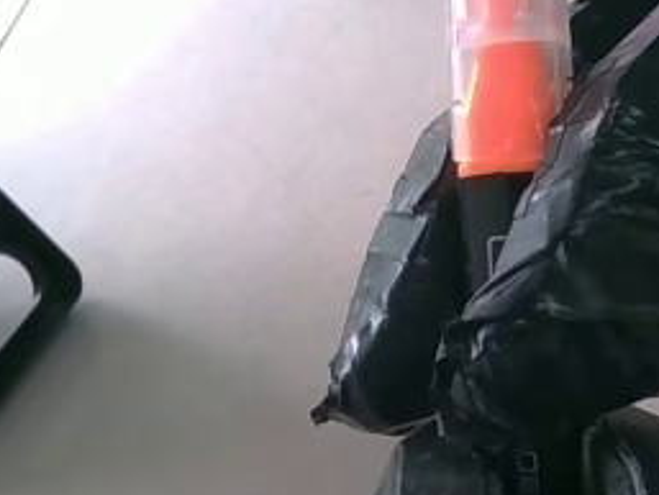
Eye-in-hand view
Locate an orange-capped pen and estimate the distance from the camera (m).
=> (503, 109), 0.093 m
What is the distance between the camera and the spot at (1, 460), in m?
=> 0.272 m.
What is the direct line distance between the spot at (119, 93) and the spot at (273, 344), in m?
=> 0.161 m.
